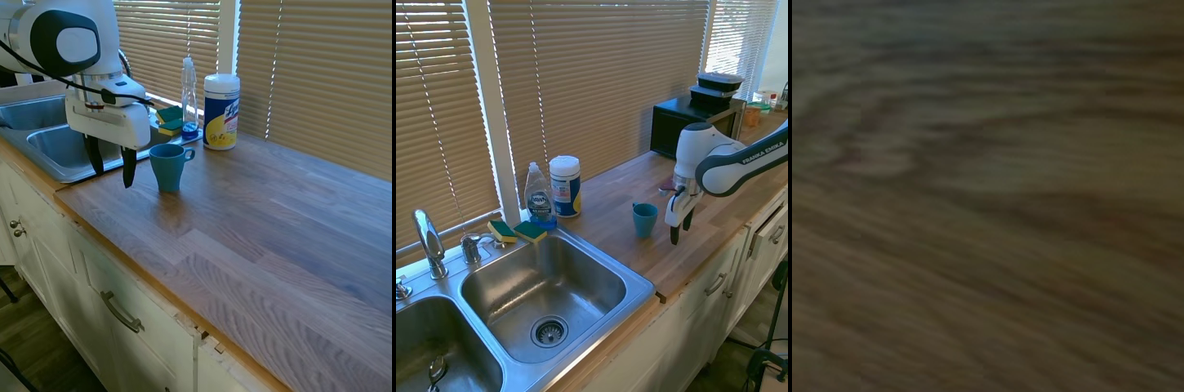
Question: Report the depth value at point (861, 182). Use meters.
Answer: 0.288 metres

Question: depth of point (1165, 88)
Use meters.
Answer: 0.287 metres

Question: What's the camera depth reading for point (1003, 283), in meters?
Answer: 0.286 metres

Question: depth from camera for point (823, 60)
Use meters.
Answer: 0.290 metres

Question: what is distance of point (1077, 366) to the camera
Use meters.
Answer: 0.284 metres

Question: Depth to point (898, 71), please. Use meters.
Answer: 0.289 metres

Question: Find the distance between point (1165, 88) and point (1003, 283). Use meters.
Answer: 0.064 metres

